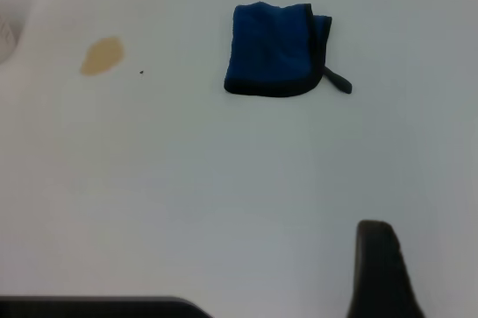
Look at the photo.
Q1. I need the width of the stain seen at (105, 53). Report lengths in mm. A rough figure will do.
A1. 51

